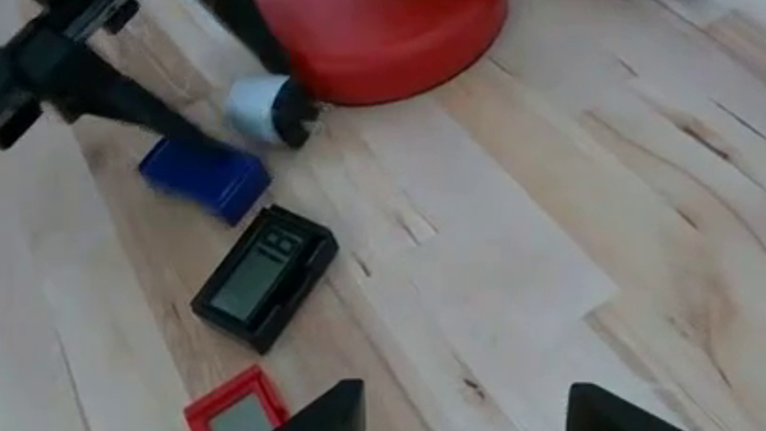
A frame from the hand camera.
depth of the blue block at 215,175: 29.7 cm.
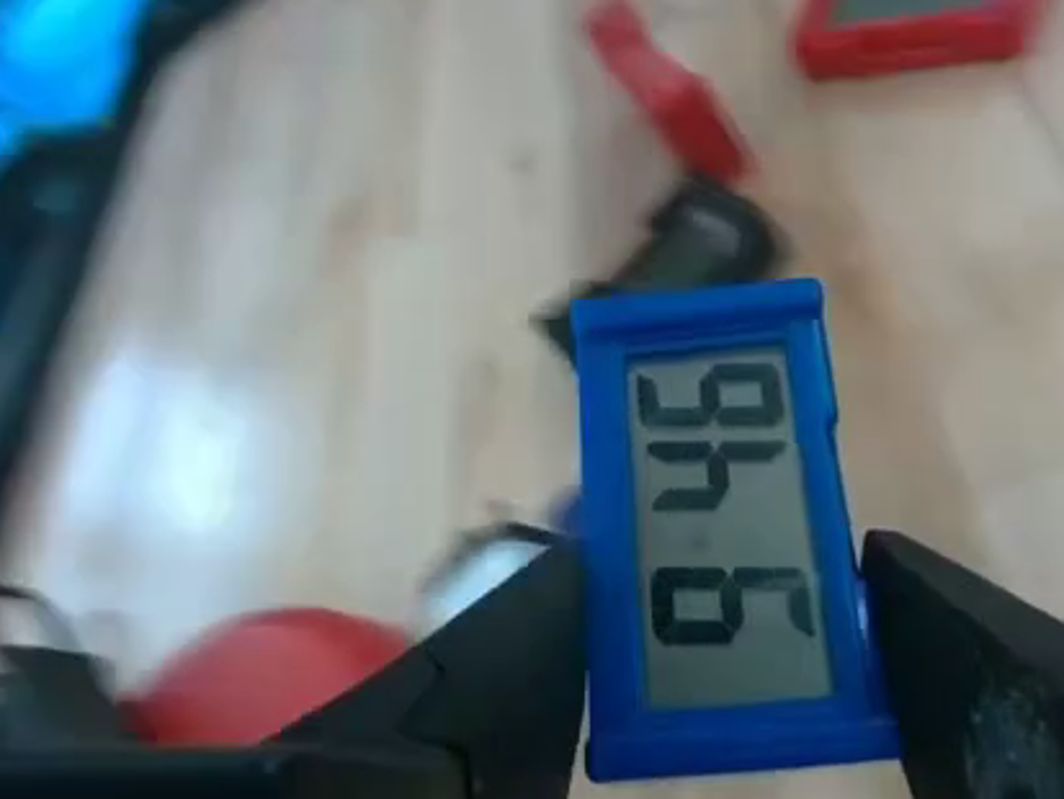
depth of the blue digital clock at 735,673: 9.5 cm.
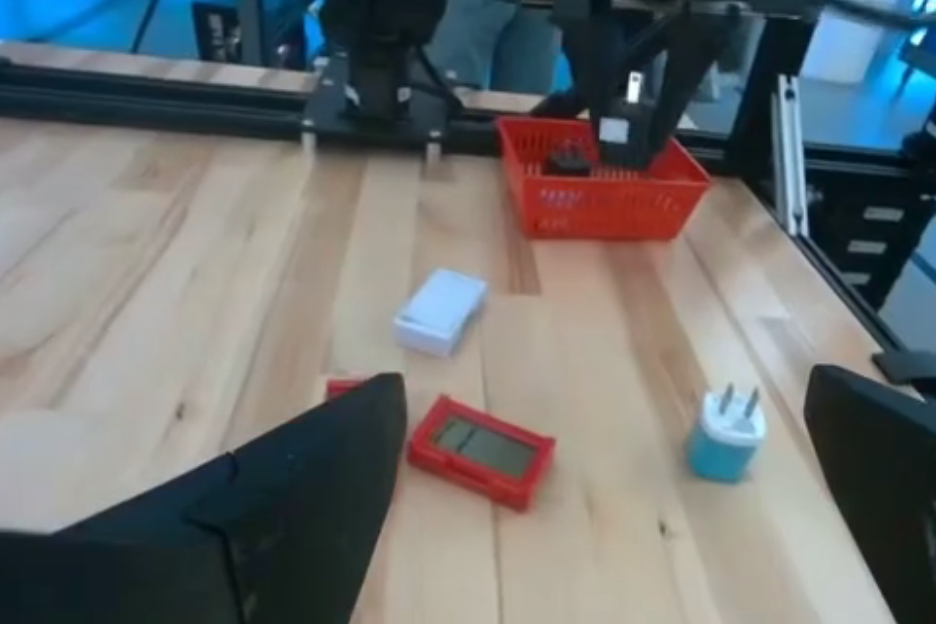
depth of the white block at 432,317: 36.1 cm.
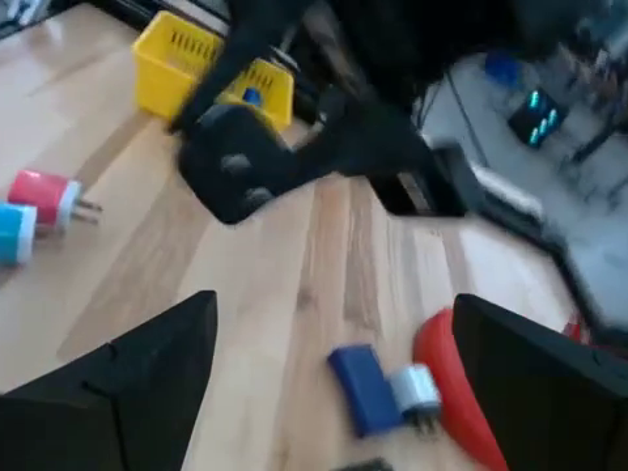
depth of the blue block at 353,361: 30.8 cm.
